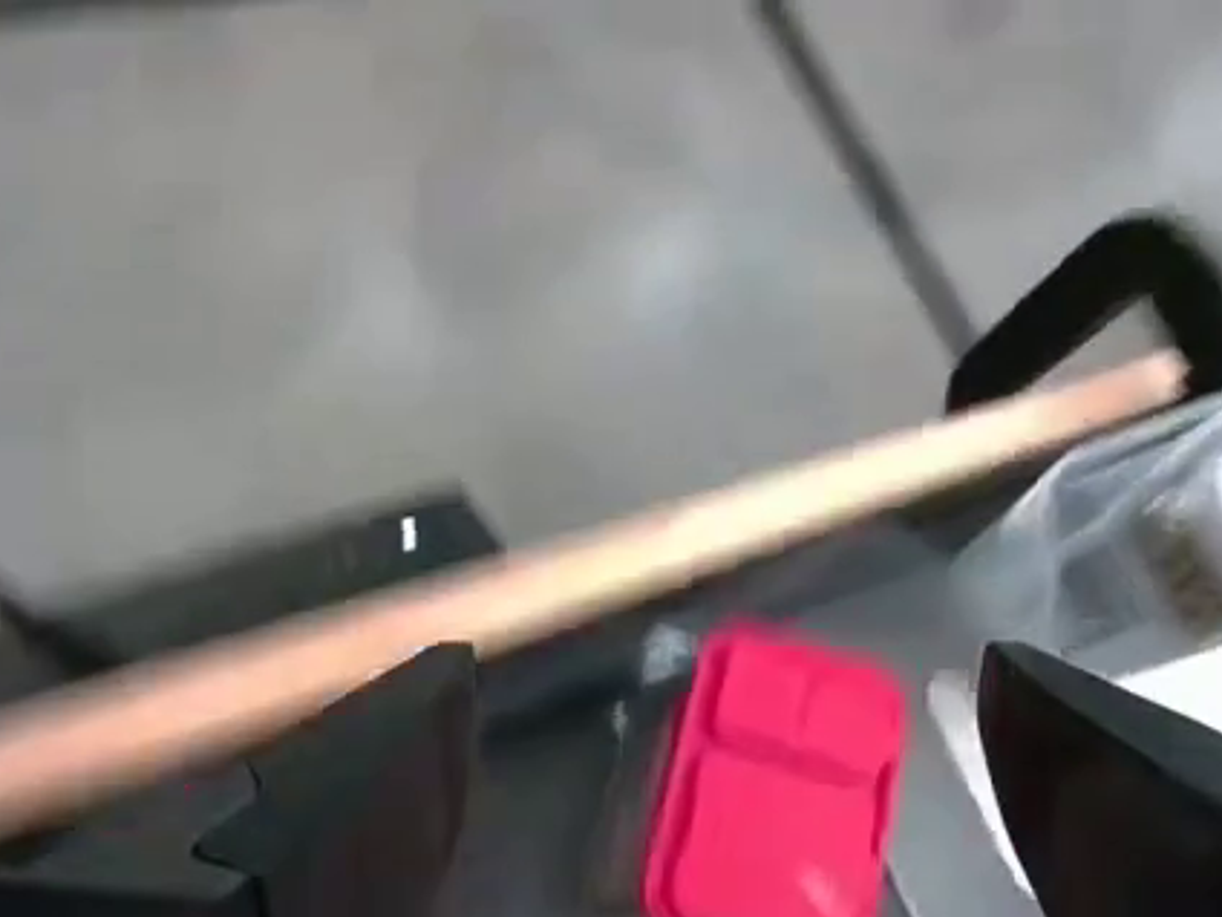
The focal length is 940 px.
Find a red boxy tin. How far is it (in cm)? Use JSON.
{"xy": [776, 768], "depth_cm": 18.6}
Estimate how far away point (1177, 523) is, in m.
0.224
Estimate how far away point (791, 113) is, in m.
1.371
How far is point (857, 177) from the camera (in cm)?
135.7
